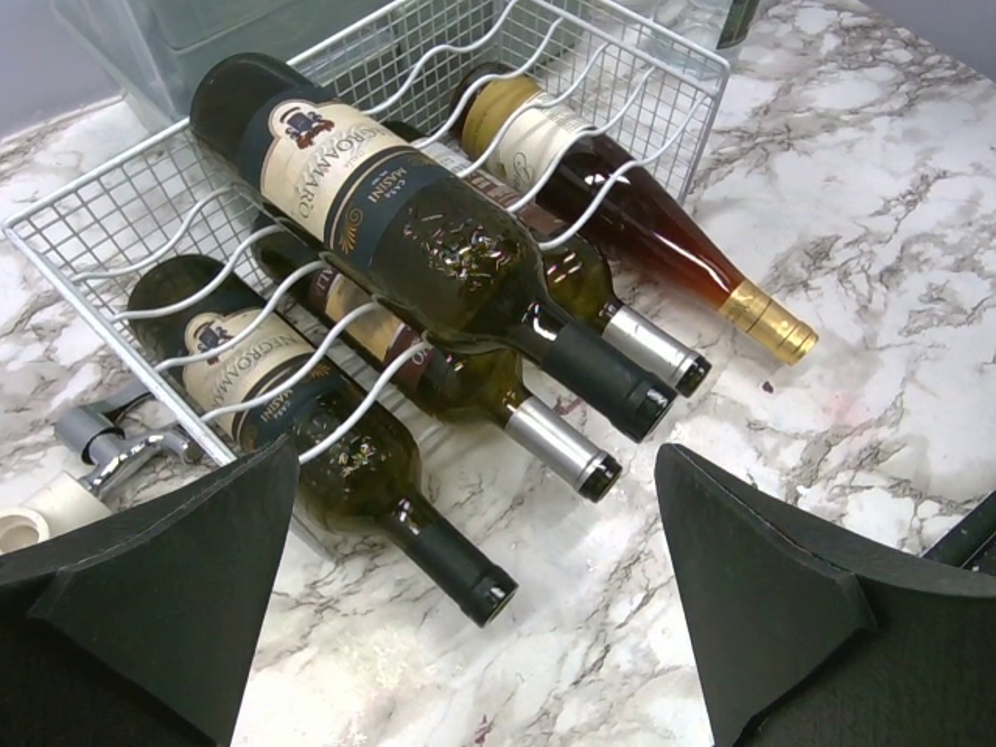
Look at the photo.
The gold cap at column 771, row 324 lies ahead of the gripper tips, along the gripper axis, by 21.0cm.
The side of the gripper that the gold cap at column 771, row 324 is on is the right.
